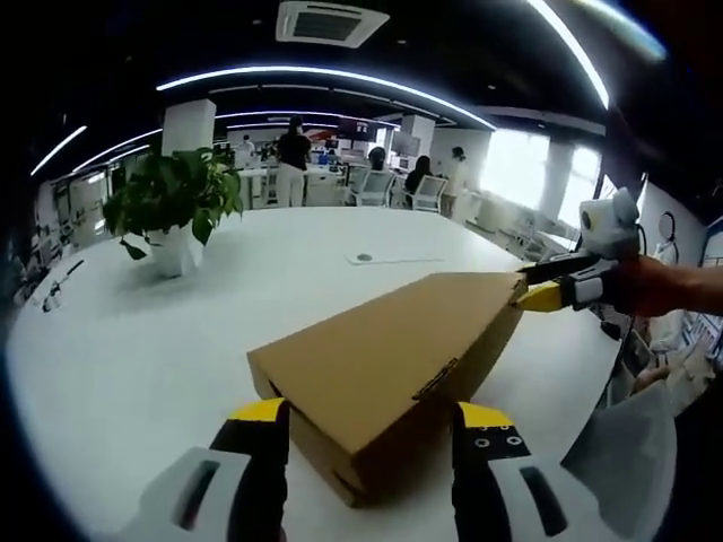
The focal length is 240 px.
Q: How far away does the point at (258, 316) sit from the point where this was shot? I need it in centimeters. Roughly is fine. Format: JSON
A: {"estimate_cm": 37}
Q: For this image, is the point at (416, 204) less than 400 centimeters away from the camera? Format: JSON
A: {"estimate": true}
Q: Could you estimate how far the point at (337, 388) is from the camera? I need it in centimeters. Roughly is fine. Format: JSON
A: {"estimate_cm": 11}
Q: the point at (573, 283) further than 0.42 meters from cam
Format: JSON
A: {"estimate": false}
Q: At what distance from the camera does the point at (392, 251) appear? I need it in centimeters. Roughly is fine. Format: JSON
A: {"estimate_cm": 68}
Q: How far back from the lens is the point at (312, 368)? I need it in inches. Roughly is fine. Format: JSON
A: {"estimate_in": 5}
